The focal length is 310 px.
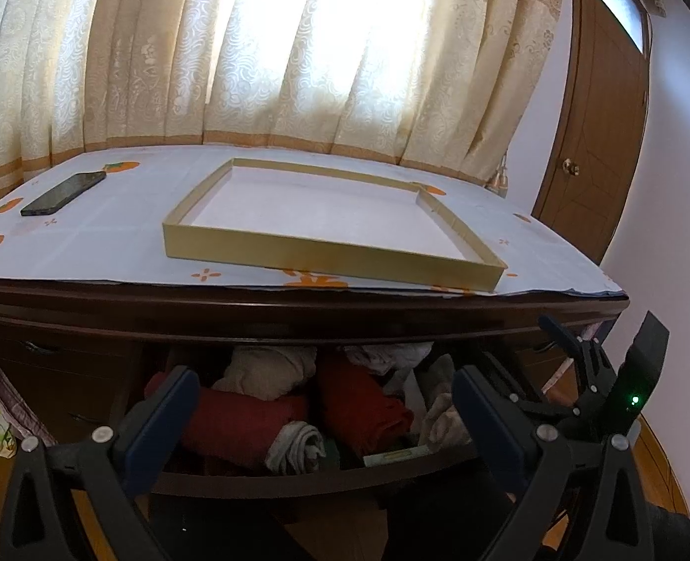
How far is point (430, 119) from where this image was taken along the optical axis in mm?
671

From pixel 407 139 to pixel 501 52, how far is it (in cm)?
39.6

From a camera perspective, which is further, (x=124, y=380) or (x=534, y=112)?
(x=534, y=112)

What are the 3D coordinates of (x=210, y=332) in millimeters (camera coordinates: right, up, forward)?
(-99, -39, 207)

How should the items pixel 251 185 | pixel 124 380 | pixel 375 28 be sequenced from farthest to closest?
pixel 375 28, pixel 251 185, pixel 124 380

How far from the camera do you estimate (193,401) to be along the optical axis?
0.309 feet

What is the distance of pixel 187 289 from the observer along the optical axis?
0.185 metres

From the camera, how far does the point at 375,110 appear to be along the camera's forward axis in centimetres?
63.9

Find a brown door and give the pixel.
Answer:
[591, 141]

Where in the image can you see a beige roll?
[268,370]

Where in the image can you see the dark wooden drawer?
(313, 482)

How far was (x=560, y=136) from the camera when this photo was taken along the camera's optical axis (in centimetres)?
83.2

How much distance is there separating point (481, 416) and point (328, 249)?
6.44 inches

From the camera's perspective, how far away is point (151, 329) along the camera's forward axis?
0.193m

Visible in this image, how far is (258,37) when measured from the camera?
1.543ft

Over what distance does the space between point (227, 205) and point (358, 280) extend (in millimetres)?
183

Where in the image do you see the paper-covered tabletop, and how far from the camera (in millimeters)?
(110, 241), 207 millimeters

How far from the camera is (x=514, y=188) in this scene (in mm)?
906

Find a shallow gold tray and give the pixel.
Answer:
[333, 251]

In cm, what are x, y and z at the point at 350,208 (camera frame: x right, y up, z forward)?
(0.7, 8.9, 37.0)

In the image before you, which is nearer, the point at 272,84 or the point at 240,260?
the point at 240,260

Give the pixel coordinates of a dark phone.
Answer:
[62,194]

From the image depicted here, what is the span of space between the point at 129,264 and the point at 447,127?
76.2 cm
